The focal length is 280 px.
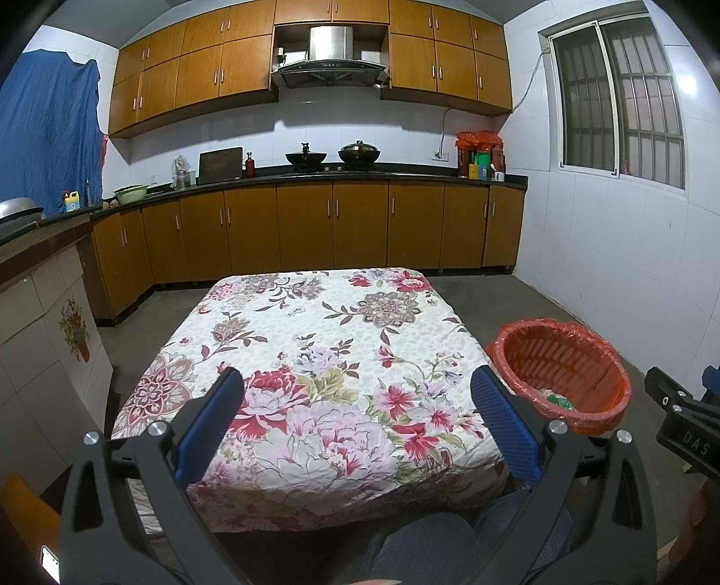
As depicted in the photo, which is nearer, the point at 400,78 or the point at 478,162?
the point at 400,78

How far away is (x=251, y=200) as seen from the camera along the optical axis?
1.685 m

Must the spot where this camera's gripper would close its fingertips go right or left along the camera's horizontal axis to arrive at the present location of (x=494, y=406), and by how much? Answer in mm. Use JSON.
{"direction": "right", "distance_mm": 53}

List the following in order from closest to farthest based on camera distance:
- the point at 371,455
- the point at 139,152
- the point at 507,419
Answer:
the point at 507,419, the point at 371,455, the point at 139,152

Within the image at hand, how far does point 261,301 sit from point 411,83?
2.008 meters

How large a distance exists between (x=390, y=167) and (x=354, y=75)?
0.867 m

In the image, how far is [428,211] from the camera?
186.3 centimetres

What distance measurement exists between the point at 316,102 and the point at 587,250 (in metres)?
2.337

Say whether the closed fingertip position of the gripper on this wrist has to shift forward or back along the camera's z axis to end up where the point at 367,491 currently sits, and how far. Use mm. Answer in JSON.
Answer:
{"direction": "forward", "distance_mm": 101}

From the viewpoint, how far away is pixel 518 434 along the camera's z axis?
7.0cm

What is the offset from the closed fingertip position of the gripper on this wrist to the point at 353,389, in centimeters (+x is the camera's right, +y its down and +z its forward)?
(-0.7, 8.8, 21.3)

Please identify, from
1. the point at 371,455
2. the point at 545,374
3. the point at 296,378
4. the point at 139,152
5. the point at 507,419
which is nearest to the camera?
the point at 507,419

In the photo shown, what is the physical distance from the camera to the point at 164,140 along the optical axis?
180.8 cm

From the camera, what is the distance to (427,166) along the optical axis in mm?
2226

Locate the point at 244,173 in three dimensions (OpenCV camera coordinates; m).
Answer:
(-0.970, -1.024, 2.053)

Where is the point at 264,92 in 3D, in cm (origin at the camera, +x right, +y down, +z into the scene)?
(-70.3, -151.2, 157.7)

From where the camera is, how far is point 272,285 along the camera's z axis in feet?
2.152

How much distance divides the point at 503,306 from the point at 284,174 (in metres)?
1.838

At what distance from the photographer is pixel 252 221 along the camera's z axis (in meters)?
1.742

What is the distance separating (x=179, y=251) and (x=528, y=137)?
287.1 cm

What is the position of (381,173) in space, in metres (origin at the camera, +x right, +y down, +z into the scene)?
(0.158, -0.810, 1.744)

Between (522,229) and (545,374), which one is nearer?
(545,374)

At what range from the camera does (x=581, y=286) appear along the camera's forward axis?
137.8 cm

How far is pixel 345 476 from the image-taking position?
0.763 feet

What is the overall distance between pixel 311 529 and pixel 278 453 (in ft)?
0.443

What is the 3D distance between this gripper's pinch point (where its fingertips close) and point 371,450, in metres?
0.179

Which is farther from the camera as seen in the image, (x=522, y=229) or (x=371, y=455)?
(x=522, y=229)
